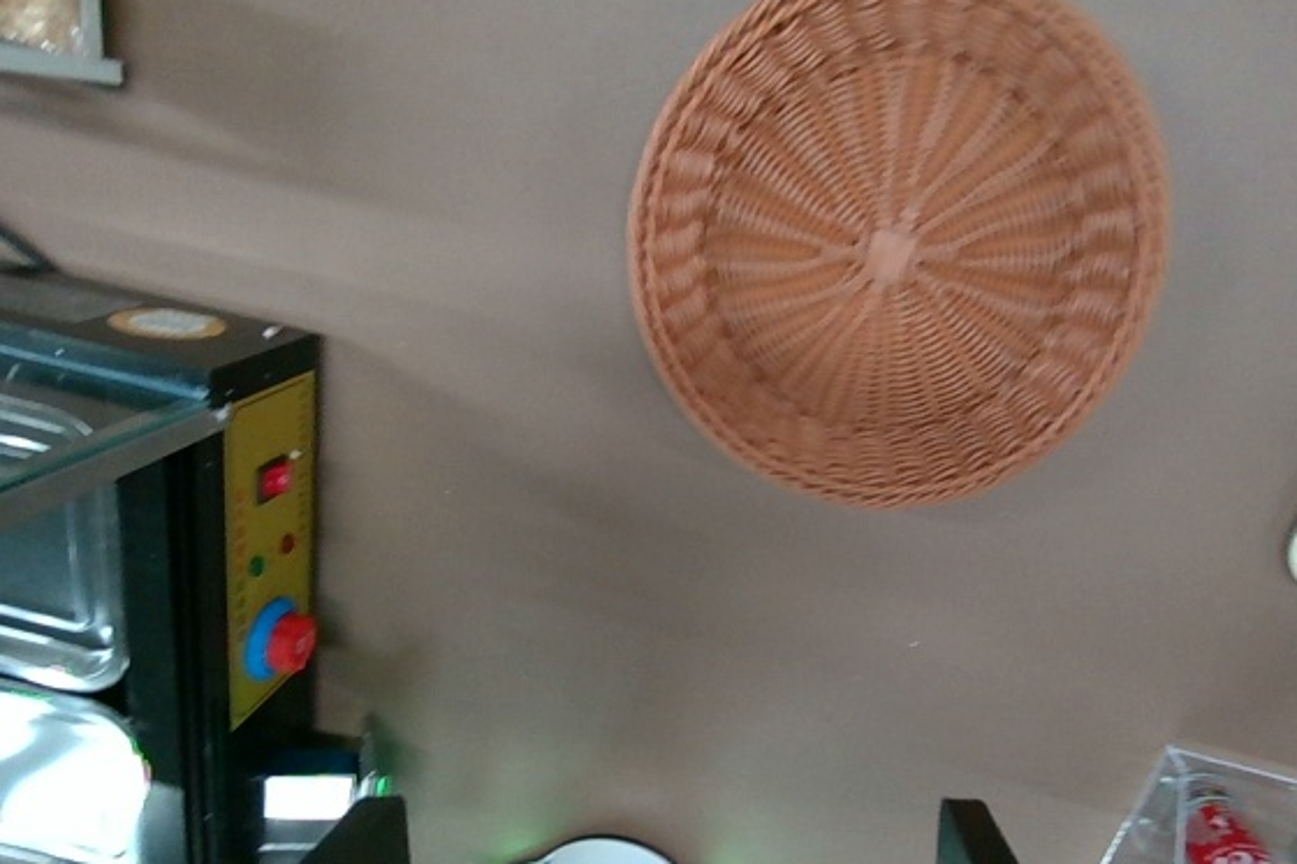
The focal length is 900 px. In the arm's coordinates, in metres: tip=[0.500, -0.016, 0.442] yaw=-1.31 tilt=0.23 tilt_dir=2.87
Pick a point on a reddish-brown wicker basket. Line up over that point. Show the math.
Reddish-brown wicker basket: at (899, 223)
Where the gripper would land: (805, 361)
Offset right in the image ≈ 0.055 m
Offset up in the image ≈ 0.083 m
Image right, in the arm's axes = (cos(yaw), sin(yaw)) = (cos(-1.31), sin(-1.31)) = (0.258, -0.966)
Image up, in the arm's axes = (-sin(yaw), cos(yaw)) = (0.966, 0.258)
Move = offset right × image right + offset up × image up = 0.055 × (0.258, -0.966) + 0.083 × (0.966, 0.258) = (0.094, -0.032) m
Target = tip + move = (0.500, -0.016) + (0.094, -0.032) = (0.594, -0.048) m
Distance to move = √(0.094² + (-0.032)²) = 0.099 m
Lined up already (within 0.02 m)? 0.099 ≥ 0.02, so no
